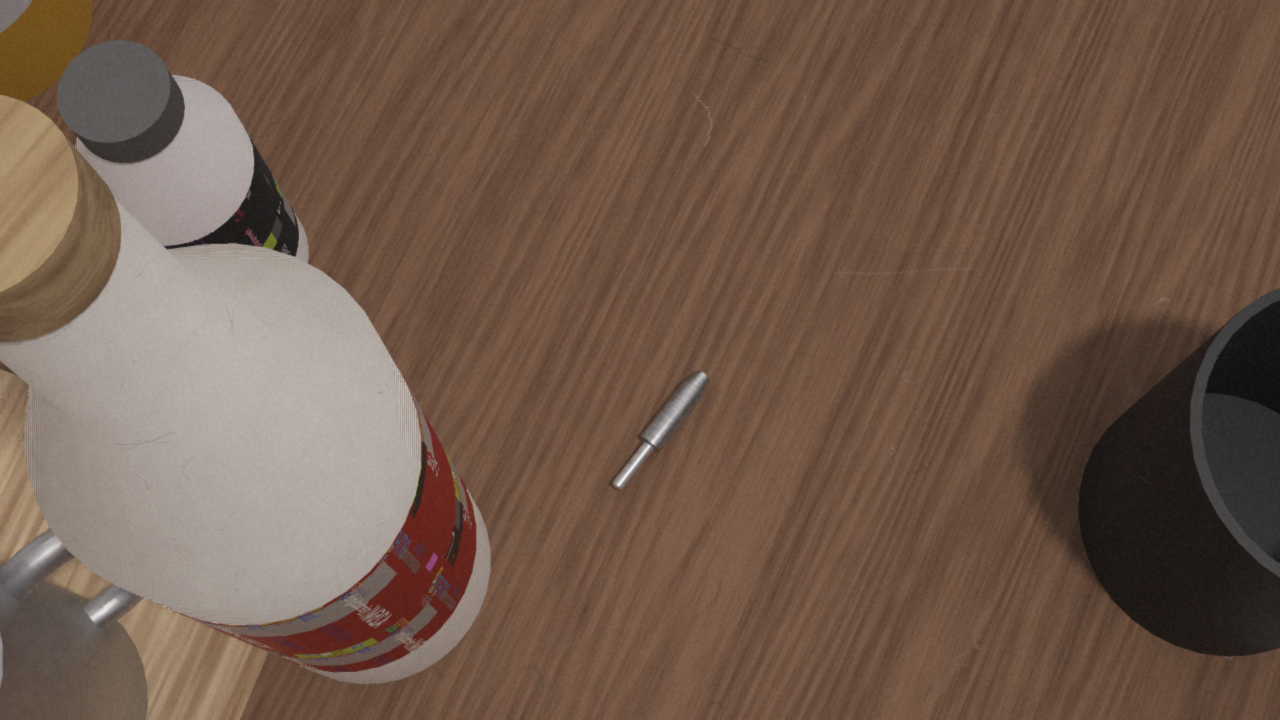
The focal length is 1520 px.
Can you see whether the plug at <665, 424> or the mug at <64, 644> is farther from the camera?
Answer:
The plug
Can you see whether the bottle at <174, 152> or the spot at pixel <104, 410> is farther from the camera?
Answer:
The bottle at <174, 152>
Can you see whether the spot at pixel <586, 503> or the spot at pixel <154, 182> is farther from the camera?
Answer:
The spot at pixel <586, 503>
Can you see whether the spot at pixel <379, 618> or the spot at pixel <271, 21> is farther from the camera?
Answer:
The spot at pixel <271, 21>
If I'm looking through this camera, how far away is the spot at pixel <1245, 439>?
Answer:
49.4 cm
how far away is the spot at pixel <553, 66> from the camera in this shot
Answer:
54.0 cm
